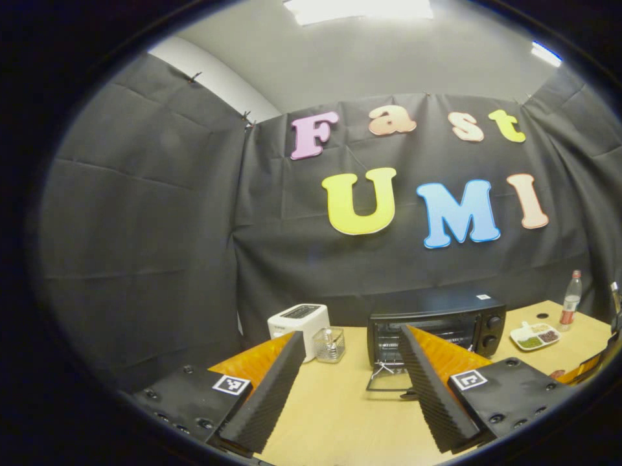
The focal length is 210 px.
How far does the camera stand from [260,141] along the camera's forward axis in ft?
4.239

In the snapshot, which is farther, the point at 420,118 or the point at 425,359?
the point at 420,118

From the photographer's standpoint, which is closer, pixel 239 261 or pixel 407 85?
pixel 239 261

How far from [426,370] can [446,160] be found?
3.499 feet

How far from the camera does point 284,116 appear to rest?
1.298 meters

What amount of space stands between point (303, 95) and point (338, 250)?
2.698 meters

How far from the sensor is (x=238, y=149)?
4.102 feet

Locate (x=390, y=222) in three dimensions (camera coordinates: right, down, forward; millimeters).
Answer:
(342, -51, 849)

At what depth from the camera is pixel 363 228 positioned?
88.3cm

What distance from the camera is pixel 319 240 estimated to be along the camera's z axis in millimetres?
949

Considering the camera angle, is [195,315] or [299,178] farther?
[299,178]

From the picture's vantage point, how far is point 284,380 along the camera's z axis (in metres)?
0.091

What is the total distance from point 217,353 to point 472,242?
1.260 metres

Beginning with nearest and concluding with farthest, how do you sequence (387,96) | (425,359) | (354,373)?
(425,359)
(354,373)
(387,96)

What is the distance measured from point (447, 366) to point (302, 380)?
0.564 meters

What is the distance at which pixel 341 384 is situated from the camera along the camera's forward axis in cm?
41.1

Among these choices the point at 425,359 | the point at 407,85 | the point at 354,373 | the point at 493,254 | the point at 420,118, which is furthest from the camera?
the point at 407,85

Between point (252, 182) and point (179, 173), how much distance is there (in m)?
0.448

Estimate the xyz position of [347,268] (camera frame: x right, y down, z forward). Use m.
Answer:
(0.158, 0.179, 0.883)

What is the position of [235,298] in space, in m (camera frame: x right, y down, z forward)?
(-0.387, 0.364, 0.942)

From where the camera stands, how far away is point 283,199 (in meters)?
1.090

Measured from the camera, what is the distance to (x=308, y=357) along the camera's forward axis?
1.812 feet

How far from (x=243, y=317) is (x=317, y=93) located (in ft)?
9.844
